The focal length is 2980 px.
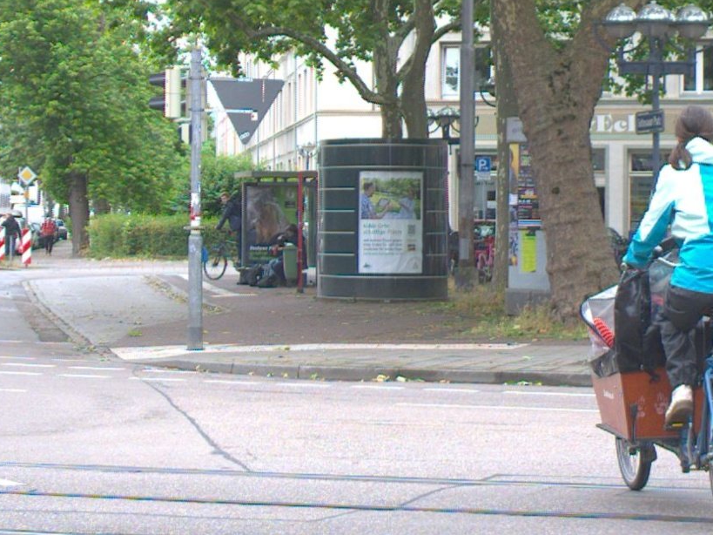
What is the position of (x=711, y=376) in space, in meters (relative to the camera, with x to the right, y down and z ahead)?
(1.49, 0.45, 12.59)

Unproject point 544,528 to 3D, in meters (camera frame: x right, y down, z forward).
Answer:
(0.79, 1.09, 12.60)

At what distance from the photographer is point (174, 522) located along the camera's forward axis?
12697mm

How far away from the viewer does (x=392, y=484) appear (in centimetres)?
1446

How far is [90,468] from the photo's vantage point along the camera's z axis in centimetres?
1516

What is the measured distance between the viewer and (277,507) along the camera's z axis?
43.8ft

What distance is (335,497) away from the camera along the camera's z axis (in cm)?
1401

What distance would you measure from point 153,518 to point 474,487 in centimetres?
211

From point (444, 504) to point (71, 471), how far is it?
7.58 feet

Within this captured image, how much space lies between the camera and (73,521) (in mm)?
12782

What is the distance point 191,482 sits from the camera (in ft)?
47.9

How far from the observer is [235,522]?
41.6 feet

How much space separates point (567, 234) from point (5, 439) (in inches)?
962

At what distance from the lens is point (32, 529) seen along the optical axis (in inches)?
495

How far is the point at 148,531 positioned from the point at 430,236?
37721 mm

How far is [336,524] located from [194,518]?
747 millimetres

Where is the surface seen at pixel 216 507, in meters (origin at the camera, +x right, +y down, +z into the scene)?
(-0.62, 1.06, 13.28)
